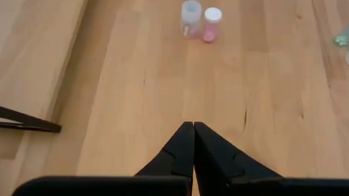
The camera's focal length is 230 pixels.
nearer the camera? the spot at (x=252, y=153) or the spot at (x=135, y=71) The spot at (x=252, y=153)
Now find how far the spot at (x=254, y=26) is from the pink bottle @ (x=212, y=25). Around 4.4 inches
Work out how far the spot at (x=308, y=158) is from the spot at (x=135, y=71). Around 11.7 inches
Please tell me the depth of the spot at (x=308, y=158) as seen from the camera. Around 12.8 inches
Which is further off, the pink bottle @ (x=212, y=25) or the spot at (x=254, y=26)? The spot at (x=254, y=26)
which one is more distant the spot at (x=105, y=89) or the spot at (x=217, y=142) The spot at (x=105, y=89)
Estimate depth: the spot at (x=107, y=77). Around 14.7 inches
